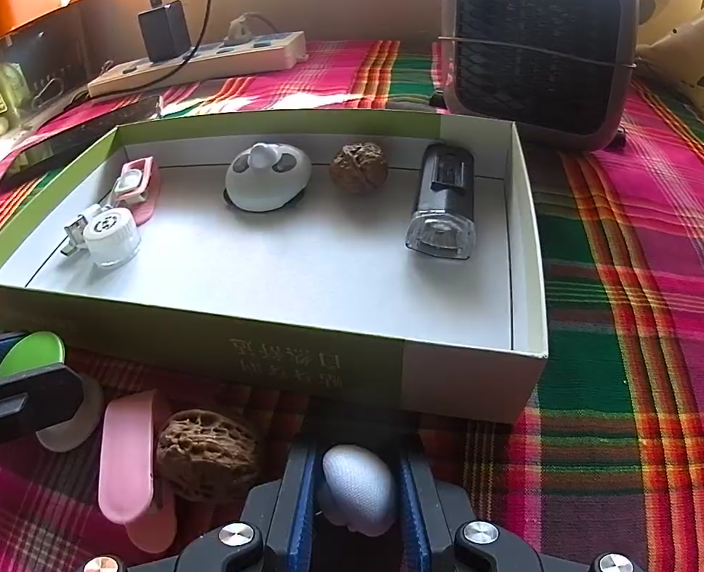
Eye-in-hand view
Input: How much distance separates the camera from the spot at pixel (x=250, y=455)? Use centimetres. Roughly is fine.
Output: 11 centimetres
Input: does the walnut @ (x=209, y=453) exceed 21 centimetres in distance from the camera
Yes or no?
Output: No
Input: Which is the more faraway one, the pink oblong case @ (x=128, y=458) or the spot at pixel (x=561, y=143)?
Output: The spot at pixel (x=561, y=143)
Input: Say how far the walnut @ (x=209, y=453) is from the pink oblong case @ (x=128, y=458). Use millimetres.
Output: 26 millimetres
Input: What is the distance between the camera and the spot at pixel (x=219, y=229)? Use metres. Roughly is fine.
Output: 0.21 metres
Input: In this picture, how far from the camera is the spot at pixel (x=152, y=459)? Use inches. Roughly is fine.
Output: 4 inches
